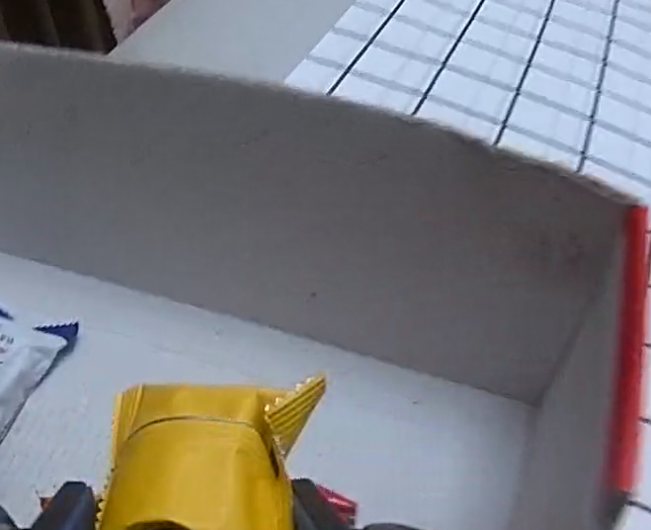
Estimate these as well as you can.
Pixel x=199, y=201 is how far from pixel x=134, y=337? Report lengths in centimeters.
Approximately 6.6 centimetres.
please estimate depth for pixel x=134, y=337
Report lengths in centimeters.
Close to 28.0 centimetres.
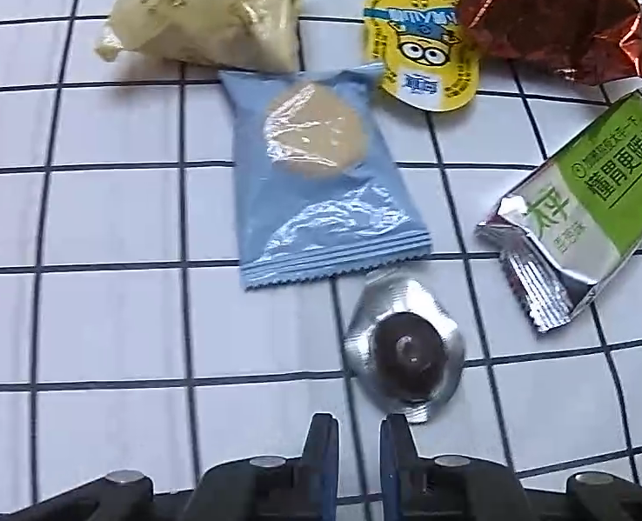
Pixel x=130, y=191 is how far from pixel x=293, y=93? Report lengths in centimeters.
Approximately 6.3 centimetres.
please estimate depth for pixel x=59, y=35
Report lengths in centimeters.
Close to 23.5 centimetres.
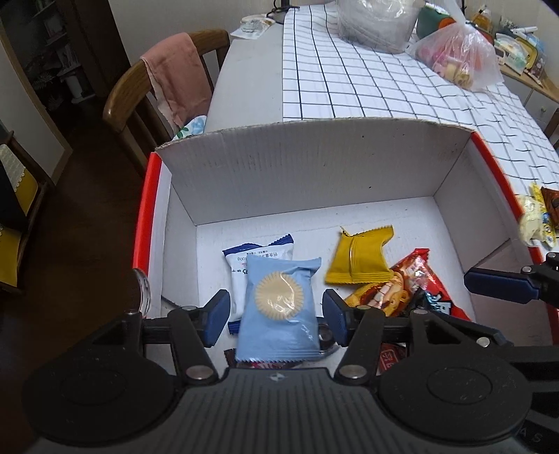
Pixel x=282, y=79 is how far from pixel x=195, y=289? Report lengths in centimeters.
Approximately 36.5 centimetres.
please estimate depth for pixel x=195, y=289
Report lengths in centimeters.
Close to 21.9 centimetres.
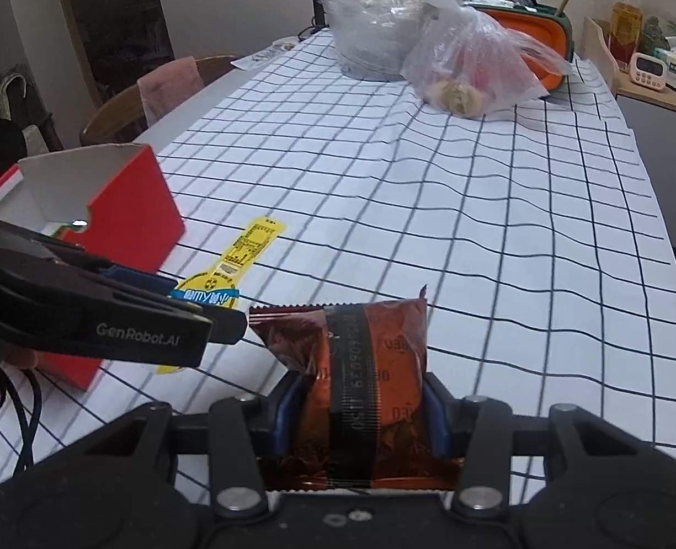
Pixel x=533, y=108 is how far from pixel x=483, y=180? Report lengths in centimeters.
Approximately 23.3 centimetres.
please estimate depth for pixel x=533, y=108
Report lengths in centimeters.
Close to 53.2 centimetres.
